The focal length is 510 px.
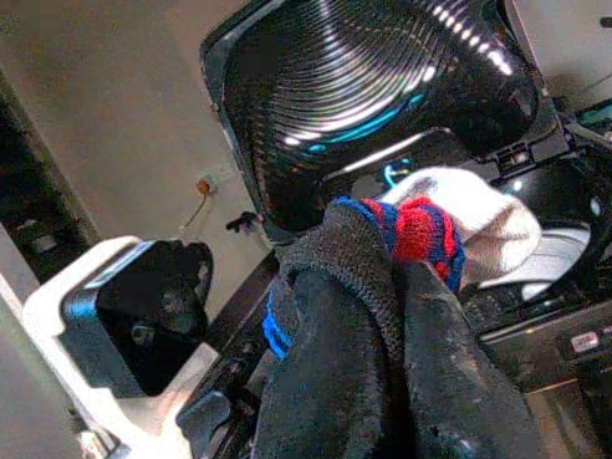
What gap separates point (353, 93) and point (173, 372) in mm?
618

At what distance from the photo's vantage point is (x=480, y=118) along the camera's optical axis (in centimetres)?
67.7

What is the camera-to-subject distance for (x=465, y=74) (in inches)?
26.48

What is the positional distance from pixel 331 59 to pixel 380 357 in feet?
2.331

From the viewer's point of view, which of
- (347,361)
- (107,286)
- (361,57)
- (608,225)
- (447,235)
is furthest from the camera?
(361,57)

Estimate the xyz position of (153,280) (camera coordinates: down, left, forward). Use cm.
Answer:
(1.8, 5.2, 17.6)

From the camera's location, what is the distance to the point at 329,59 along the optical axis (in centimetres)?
72.8

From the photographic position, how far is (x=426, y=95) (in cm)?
69.4

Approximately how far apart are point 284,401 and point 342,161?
2.345 feet

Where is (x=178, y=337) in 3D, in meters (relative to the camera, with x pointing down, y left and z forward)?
(0.037, 0.044, 0.177)

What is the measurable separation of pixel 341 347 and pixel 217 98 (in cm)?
81.4

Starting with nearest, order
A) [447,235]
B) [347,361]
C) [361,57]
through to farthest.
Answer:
[347,361], [447,235], [361,57]

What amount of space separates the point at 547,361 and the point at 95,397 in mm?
336

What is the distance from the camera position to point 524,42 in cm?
67.1

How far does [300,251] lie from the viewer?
0.088 m

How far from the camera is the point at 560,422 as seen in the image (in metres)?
0.383

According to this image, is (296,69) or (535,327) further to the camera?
(296,69)

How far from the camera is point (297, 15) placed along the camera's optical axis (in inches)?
28.53

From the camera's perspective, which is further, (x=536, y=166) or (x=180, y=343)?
(x=536, y=166)

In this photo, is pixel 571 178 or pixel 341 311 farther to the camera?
pixel 571 178

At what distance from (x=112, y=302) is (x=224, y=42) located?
0.717 meters

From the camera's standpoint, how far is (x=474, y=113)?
2.223ft

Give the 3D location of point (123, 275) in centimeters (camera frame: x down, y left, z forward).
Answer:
(1.5, 5.9, 16.6)
